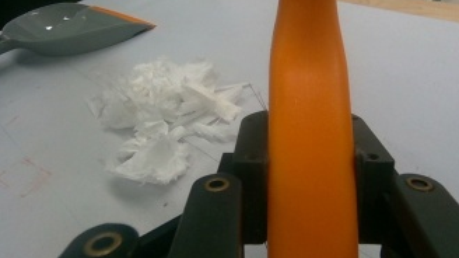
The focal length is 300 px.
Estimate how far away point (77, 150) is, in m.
0.255
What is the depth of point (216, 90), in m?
0.294
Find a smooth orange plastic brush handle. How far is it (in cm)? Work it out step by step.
Location: (312, 206)
Opposite edges: (269, 119), (350, 119)
Span in pixels = 350 - 269 = 81 px
Actual span ≈ 2.2 cm
Distance from the camera = focal length × actual span / span in pixels = 300 × 2.2 / 81 = 8.1 cm
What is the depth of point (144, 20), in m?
0.441
